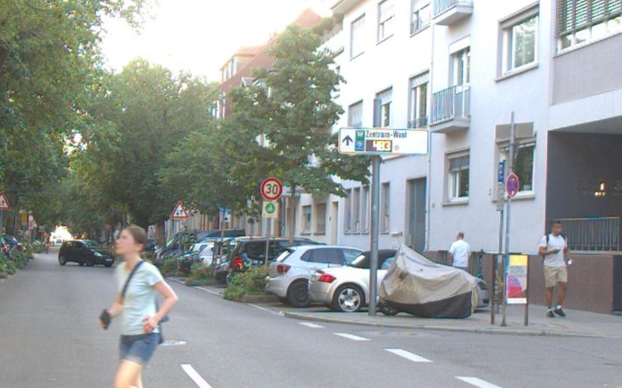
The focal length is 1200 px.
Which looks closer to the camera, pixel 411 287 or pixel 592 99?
pixel 411 287

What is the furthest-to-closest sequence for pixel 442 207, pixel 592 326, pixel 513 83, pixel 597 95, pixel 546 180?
pixel 442 207, pixel 513 83, pixel 546 180, pixel 597 95, pixel 592 326

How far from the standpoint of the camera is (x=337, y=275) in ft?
85.5

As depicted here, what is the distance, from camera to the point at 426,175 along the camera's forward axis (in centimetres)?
3931

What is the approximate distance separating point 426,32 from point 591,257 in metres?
14.3

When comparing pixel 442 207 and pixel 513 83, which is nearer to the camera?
pixel 513 83

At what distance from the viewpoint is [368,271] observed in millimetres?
26154

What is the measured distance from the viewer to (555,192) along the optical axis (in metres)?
29.3

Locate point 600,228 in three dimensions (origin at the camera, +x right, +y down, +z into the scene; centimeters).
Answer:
(628, 73, 2682)

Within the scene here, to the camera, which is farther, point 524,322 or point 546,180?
point 546,180

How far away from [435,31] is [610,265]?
14.0 meters

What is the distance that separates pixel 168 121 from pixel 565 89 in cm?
3811

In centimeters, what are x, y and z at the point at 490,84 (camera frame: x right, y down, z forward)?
(482, -282, 3324)

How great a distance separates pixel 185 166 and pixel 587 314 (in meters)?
30.9

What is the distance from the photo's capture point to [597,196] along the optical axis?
2945 centimetres

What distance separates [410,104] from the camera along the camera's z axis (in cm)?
4090

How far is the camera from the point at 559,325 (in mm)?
22080

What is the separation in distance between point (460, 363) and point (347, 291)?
11.6 m

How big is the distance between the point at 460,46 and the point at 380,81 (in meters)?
8.79

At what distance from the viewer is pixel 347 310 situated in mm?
24755

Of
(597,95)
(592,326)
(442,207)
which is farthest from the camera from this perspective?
(442,207)

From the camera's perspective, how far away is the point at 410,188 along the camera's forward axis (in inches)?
1608

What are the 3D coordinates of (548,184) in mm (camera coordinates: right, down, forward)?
(5629, -210, 29335)
